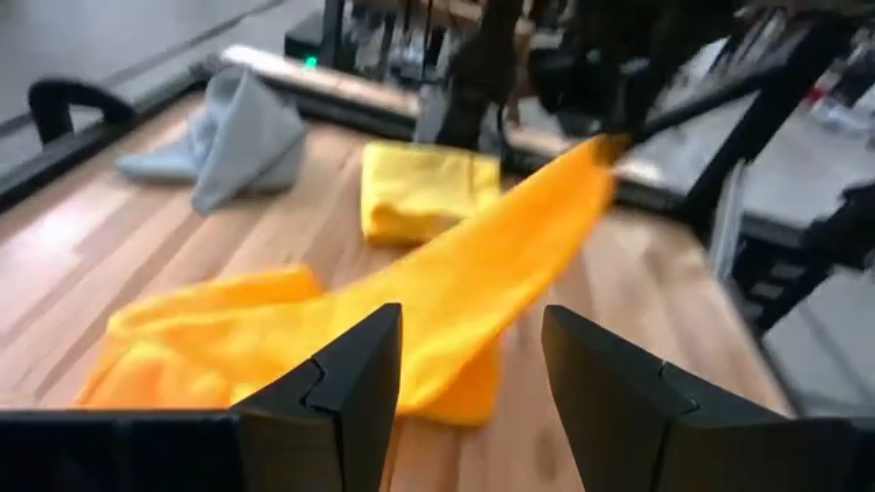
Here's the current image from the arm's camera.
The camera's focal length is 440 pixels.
[INFO] left-right and up-down from the gripper's centerline to the grey towel at pixel (x=234, y=130) (inches): left 8.6 and up 0.7
[INFO] range to the grey towel at pixel (x=234, y=130) (inches): 17.4
